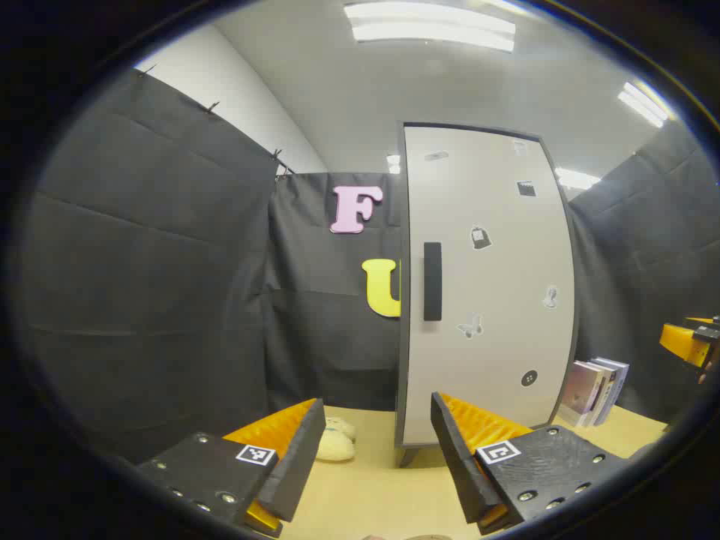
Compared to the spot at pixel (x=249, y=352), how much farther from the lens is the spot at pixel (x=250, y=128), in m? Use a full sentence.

The extra depth of the spot at pixel (x=250, y=128) over the spot at pixel (x=249, y=352) is 0.555m.

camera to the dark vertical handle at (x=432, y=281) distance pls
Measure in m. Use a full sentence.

The distance from the camera to the dark vertical handle at (x=432, y=281) is 0.383m.

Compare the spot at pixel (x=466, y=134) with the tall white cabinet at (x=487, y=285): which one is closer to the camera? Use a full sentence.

Of the tall white cabinet at (x=487, y=285) and the spot at pixel (x=466, y=134), the one nearer the lens is the tall white cabinet at (x=487, y=285).

